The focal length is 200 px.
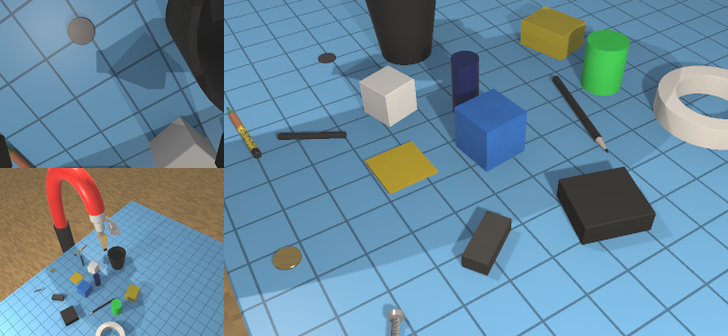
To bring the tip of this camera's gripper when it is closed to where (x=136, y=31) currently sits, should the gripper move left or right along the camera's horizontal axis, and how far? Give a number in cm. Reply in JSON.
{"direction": "right", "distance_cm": 1.8}

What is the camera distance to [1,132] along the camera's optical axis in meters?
0.20

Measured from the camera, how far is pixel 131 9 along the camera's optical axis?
155 mm

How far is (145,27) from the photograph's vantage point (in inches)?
6.29

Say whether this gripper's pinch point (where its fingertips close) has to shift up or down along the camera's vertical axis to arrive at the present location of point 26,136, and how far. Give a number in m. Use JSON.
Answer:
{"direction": "down", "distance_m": 0.025}

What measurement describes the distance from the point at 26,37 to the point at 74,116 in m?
0.08

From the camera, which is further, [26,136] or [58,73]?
[26,136]

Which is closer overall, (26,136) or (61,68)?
(61,68)

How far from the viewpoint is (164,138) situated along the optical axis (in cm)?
18.4

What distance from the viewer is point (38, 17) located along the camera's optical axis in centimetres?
15.8

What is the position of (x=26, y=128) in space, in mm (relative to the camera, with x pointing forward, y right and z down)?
(195, -82, 43)

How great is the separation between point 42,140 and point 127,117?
0.09 meters

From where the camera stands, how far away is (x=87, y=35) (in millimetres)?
160

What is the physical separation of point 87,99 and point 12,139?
0.09 meters

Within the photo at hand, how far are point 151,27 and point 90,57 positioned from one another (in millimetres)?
54

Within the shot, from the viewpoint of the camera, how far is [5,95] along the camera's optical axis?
182mm

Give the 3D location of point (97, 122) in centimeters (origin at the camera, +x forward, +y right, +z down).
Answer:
(19.2, -1.3, 3.6)

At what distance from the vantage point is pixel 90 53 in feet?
0.55

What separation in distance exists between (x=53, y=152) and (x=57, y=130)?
0.090 ft

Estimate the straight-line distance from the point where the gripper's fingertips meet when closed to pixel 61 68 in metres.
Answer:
0.11

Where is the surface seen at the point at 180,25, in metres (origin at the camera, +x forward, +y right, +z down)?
(0.090, 0.030, -0.026)

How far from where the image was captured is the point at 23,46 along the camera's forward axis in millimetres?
166

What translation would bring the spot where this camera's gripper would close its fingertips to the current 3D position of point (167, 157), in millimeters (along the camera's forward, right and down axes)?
(86, 44, 34)

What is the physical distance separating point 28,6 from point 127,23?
2.99 inches
